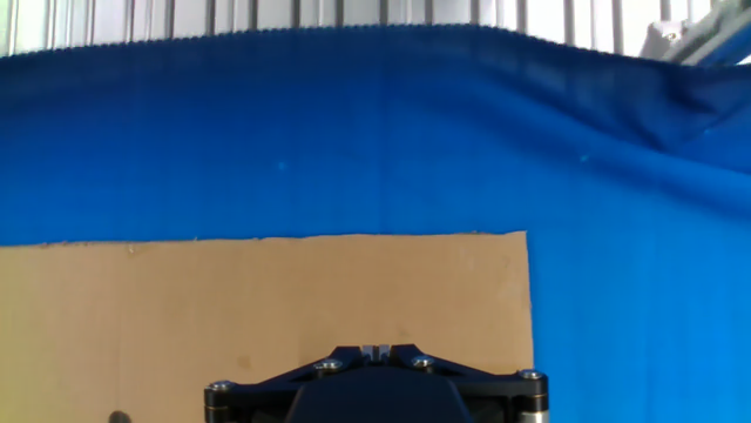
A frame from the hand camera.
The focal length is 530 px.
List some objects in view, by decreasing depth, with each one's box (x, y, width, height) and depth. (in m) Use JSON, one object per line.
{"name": "brown cardboard sheet", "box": [0, 233, 533, 190], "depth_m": 0.460}
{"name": "blue cloth", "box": [0, 27, 751, 396], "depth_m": 0.436}

